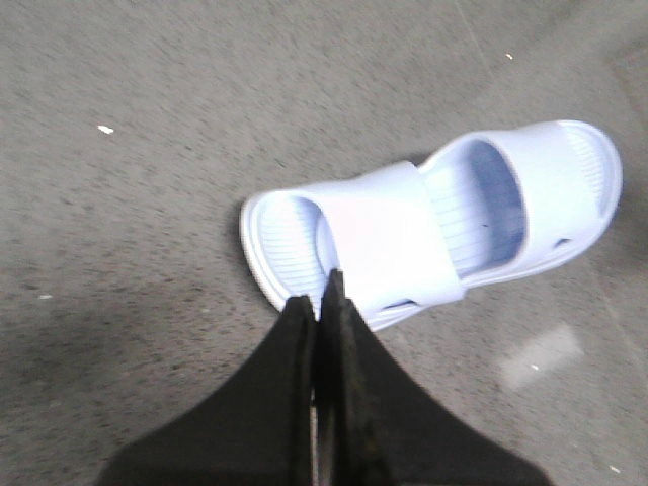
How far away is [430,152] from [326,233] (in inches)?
6.53

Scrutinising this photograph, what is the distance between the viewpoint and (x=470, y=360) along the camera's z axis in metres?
0.360

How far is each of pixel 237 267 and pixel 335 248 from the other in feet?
0.206

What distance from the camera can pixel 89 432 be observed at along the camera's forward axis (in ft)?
0.788

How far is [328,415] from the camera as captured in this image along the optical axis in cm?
9.8

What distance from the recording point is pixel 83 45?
31.6cm

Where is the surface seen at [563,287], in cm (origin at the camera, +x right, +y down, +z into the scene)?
(20.8, 5.8, 43.7)

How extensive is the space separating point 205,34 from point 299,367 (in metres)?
0.328

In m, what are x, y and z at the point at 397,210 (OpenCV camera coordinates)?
(0.045, -0.006, 0.308)

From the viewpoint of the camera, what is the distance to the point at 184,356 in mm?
273

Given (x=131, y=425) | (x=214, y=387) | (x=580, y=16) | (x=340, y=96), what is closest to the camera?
(x=131, y=425)

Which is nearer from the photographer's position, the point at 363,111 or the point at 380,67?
the point at 363,111

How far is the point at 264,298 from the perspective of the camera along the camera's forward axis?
1.008ft

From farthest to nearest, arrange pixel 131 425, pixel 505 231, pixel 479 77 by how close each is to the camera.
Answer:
pixel 479 77, pixel 505 231, pixel 131 425

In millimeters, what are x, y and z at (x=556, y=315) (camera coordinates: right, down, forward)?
(194, 79, 419)

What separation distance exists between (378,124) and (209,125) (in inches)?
5.65

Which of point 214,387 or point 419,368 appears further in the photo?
point 419,368

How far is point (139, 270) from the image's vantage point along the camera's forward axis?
0.280 meters

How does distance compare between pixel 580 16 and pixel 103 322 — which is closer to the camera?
pixel 103 322

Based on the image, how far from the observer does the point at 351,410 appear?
75mm

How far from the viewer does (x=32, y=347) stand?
243 mm

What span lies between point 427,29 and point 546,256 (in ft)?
0.878

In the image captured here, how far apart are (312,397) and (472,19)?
519 millimetres
